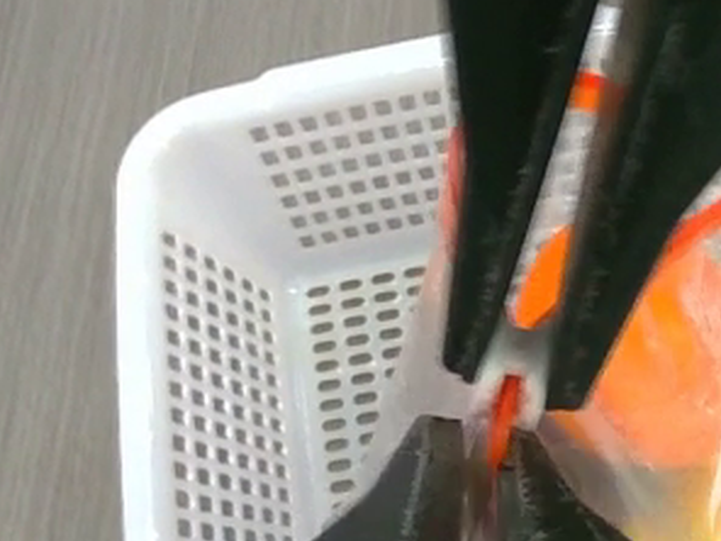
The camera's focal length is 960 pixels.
nearer the camera? point x=174, y=512 or point x=549, y=91
point x=549, y=91
Which of point x=59, y=208 and point x=159, y=140 is at the front, depth-wise?
point x=159, y=140
Checking: how far is point x=468, y=208 from my camera right now?
11 centimetres
